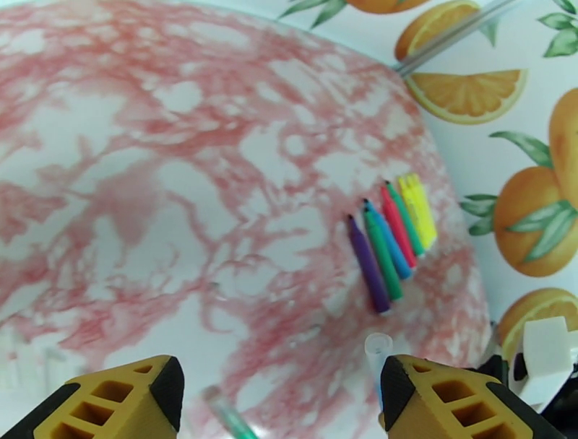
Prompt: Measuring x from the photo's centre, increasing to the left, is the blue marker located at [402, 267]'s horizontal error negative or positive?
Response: negative

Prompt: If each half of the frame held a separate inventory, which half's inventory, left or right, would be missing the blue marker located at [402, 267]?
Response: left

